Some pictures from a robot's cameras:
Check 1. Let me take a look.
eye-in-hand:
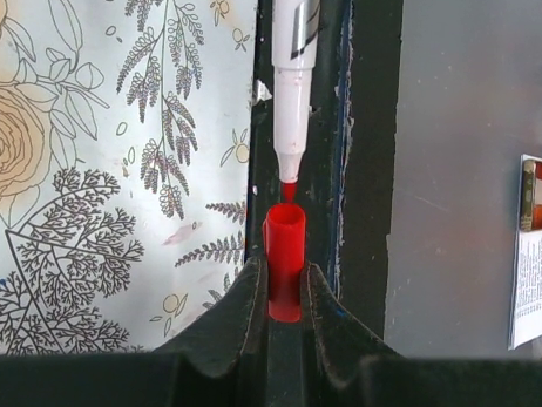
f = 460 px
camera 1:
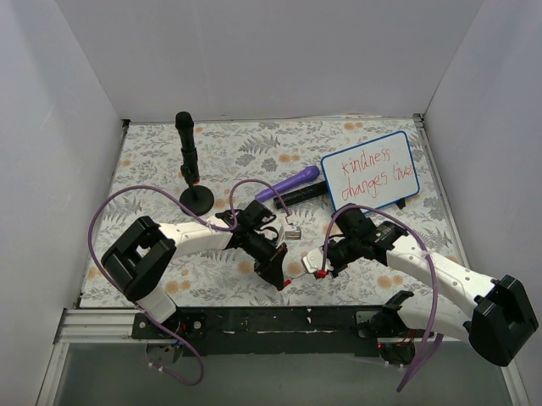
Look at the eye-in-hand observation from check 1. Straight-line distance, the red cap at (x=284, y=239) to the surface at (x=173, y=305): 8.3 cm.
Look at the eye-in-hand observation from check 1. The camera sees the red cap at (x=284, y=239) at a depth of 12.7 cm.
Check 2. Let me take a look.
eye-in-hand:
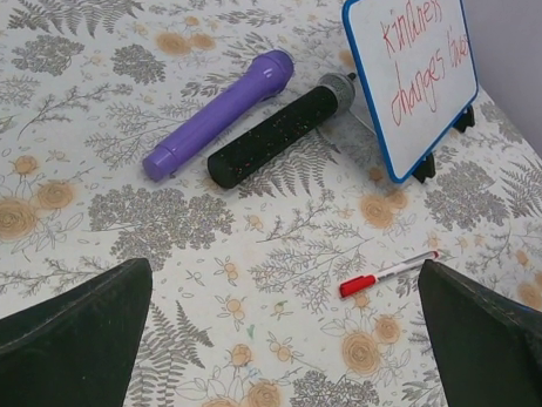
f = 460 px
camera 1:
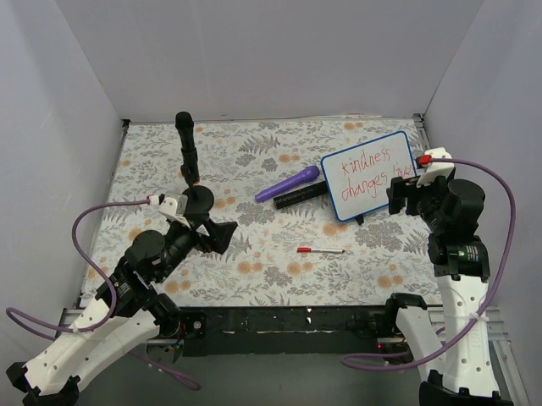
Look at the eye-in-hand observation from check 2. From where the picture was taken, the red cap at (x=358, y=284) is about 45.4 cm away.
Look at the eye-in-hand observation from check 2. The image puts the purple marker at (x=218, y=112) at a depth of 48.2 cm.
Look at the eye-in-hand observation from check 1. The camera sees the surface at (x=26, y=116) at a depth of 15.0 cm.
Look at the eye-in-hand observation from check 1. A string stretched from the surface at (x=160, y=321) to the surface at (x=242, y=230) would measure 5.5 cm.
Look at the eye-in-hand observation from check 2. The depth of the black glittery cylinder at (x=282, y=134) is 49.5 cm.
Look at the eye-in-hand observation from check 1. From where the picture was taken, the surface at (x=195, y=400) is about 4.3 cm away.
